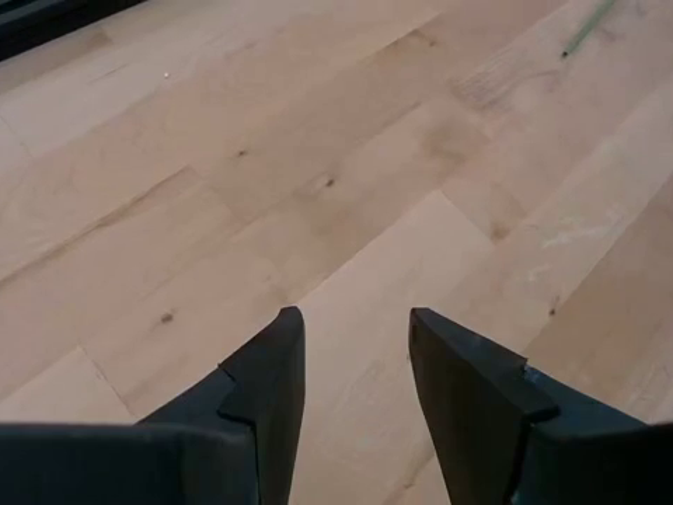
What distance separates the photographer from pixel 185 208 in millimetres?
237

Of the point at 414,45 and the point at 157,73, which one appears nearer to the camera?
the point at 157,73

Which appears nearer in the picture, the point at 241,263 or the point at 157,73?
the point at 241,263

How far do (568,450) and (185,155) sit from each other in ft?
0.786

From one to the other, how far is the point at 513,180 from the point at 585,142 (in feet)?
0.232

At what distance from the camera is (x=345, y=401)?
21.5cm

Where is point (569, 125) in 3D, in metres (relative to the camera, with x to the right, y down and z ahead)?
(0.161, -0.088, 0.320)

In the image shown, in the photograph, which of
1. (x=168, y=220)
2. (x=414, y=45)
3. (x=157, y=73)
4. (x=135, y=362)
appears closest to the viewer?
(x=135, y=362)

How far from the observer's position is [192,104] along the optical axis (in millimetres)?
264

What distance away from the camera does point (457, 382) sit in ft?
0.260

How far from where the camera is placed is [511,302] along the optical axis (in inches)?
10.03

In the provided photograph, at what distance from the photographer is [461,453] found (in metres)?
0.079

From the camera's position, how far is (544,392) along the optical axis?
0.066 metres

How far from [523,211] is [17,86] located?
0.303 m

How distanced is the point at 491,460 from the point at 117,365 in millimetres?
182

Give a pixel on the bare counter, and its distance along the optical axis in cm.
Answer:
(143, 167), 24.2 cm

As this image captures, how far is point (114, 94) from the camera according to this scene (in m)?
0.256

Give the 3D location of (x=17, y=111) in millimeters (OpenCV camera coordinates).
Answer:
(-175, -77, 239)
